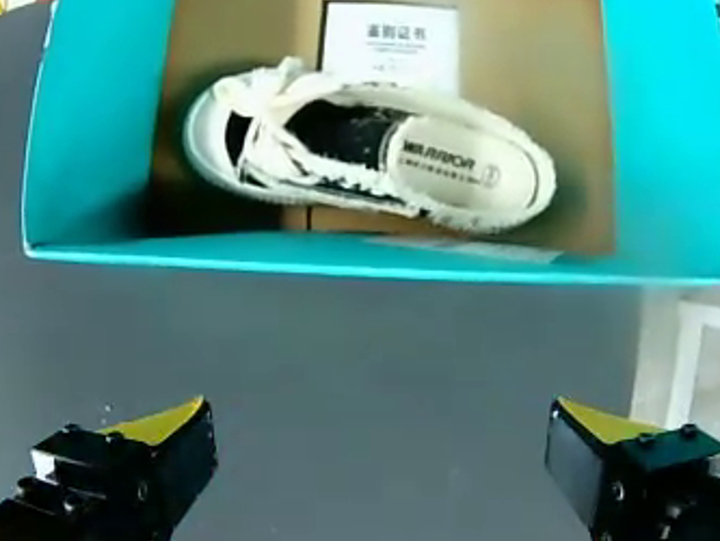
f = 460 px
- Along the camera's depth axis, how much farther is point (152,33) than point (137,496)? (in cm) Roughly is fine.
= 24
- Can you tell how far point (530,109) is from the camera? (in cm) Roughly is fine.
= 33
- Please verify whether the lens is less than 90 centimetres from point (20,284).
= yes
